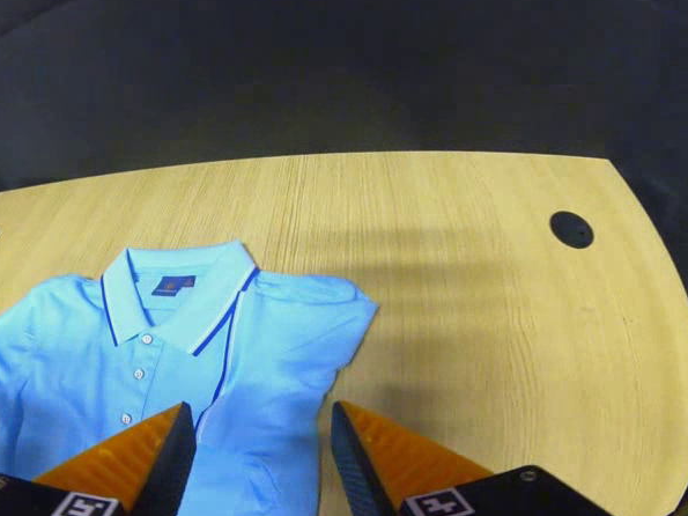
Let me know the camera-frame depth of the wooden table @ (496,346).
27.0 centimetres
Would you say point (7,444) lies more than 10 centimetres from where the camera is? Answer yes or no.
yes
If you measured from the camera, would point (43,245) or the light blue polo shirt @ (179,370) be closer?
the light blue polo shirt @ (179,370)
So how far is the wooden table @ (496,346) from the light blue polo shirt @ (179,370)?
25.3 centimetres
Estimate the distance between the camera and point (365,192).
39.4 centimetres
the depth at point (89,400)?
24.1 centimetres
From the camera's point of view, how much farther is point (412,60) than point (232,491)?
10.8 centimetres
